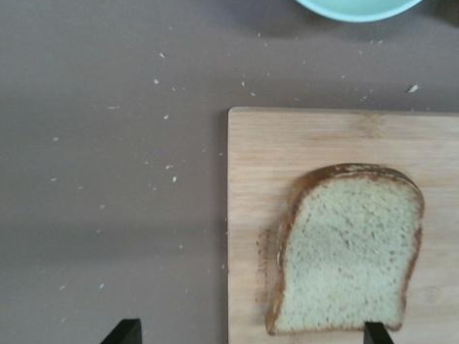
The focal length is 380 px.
> As seen in this image, should the gripper go down or up to line up with the cutting board at (455, 153)?
up
> Should the gripper move to the right or to the left in order to line up with the cutting board at (455, 153)?
right
